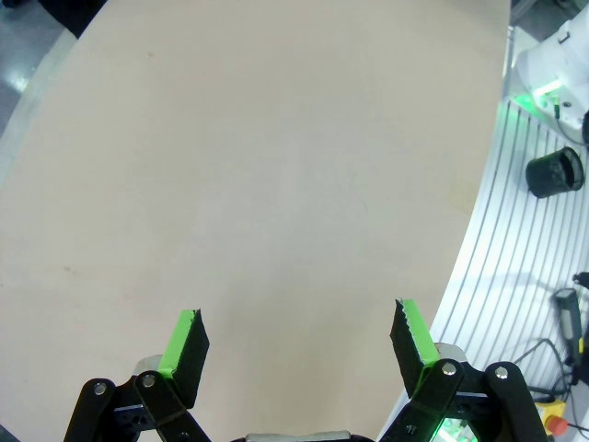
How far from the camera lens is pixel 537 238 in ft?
1.905

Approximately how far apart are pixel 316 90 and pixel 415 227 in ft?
0.668

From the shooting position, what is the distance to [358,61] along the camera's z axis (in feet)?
1.281

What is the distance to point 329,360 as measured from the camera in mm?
359

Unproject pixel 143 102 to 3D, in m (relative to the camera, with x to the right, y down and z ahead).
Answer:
(-0.188, -0.153, 0.366)

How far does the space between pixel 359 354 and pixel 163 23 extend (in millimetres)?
498

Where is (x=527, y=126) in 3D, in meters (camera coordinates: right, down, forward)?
(0.531, -0.226, 0.604)

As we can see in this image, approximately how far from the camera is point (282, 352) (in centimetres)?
35.6

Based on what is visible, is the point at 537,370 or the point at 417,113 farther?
the point at 537,370

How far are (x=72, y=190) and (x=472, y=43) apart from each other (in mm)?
607

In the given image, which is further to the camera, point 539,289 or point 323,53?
point 539,289

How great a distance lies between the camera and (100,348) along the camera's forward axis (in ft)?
1.112

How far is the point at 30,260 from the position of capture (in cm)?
33.9

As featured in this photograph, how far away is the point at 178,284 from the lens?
13.94 inches

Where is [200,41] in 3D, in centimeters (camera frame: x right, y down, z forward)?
(-12.2, -23.9, 37.7)

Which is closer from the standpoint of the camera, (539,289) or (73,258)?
(73,258)

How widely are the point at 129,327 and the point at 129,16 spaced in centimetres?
42.5

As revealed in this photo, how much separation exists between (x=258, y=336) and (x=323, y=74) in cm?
32.2

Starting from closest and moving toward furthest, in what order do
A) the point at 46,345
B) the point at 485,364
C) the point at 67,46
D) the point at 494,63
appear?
the point at 46,345 < the point at 494,63 < the point at 485,364 < the point at 67,46

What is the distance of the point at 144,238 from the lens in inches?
13.99

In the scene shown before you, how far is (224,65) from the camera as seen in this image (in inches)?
14.85

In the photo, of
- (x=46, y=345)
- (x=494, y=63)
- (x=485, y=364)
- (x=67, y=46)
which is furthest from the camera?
(x=67, y=46)

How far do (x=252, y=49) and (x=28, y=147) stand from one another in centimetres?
33.8
